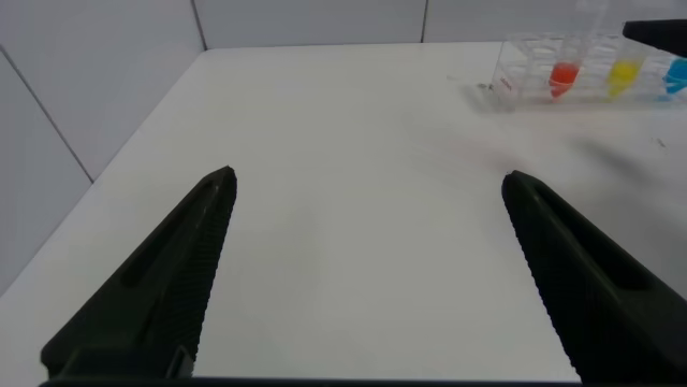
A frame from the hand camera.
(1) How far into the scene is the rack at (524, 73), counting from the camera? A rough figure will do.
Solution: Roughly 43 centimeters
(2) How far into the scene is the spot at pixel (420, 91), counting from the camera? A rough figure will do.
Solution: Roughly 47 centimeters
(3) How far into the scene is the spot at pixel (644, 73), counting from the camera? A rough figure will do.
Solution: Roughly 44 centimeters
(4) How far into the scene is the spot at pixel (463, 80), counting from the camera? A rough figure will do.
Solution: Roughly 49 centimeters
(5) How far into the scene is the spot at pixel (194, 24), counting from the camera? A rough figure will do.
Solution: Roughly 56 centimeters
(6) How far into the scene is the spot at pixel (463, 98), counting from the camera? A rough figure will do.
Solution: Roughly 45 centimeters
